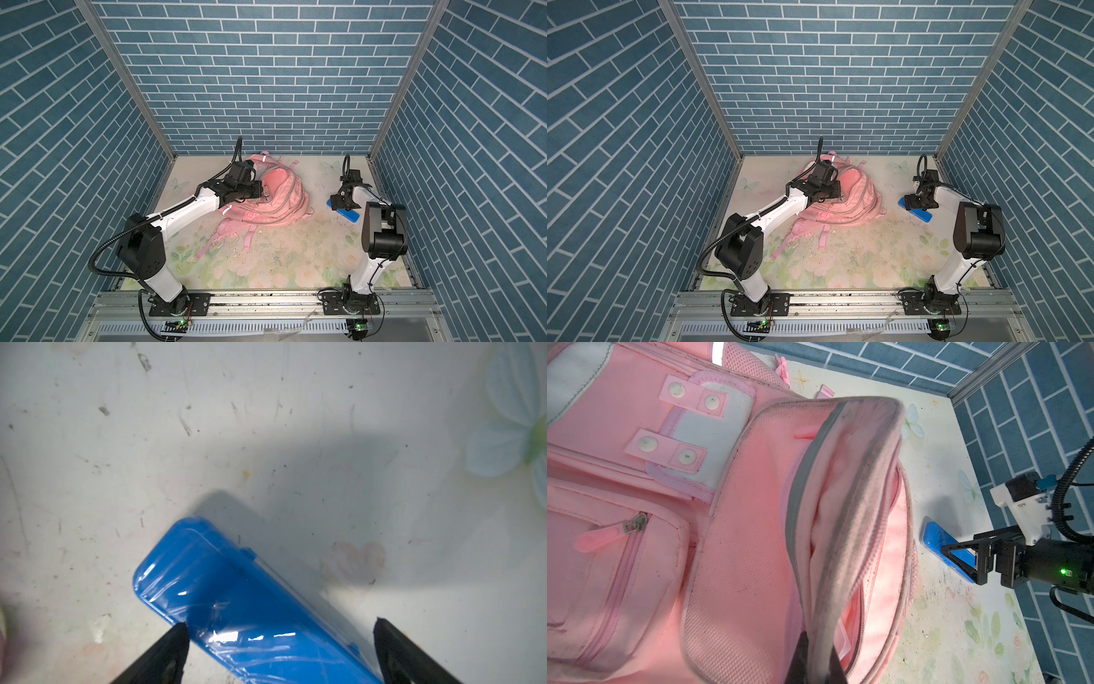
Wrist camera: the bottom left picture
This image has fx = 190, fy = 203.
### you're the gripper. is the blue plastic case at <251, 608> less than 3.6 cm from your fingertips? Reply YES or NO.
YES.

